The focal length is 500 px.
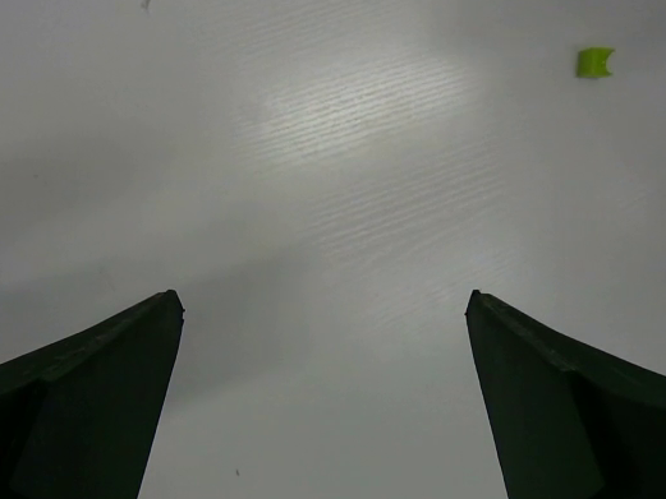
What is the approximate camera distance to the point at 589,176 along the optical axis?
12.54 inches

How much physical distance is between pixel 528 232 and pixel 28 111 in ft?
0.929

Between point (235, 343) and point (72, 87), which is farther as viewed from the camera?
point (235, 343)

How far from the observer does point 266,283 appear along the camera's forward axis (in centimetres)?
27.8

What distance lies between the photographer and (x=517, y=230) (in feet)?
1.023

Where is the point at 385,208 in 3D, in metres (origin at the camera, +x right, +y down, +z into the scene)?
(0.030, -0.023, 0.287)

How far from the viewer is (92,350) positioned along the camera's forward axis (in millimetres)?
101

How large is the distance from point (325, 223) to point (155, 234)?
9.0cm

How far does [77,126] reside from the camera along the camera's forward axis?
24.1 centimetres

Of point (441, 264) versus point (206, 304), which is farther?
point (441, 264)

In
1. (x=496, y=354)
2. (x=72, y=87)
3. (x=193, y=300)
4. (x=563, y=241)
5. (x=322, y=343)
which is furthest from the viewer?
(x=563, y=241)

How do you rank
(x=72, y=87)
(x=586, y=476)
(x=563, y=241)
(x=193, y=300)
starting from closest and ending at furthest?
(x=586, y=476) → (x=72, y=87) → (x=193, y=300) → (x=563, y=241)

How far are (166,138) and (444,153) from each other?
0.153m

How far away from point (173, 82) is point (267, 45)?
0.051m

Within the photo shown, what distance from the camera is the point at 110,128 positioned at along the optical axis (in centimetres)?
24.5

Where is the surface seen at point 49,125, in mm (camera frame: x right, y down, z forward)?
(-135, -59, 238)

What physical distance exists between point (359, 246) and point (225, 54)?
0.409 feet

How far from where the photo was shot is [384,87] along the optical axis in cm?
27.4

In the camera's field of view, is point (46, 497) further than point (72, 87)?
No

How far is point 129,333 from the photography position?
0.385 feet

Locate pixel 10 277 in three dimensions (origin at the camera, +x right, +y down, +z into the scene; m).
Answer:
(-0.157, 0.014, 0.246)

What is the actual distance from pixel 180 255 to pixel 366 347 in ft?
0.392

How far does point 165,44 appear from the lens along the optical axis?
0.244m
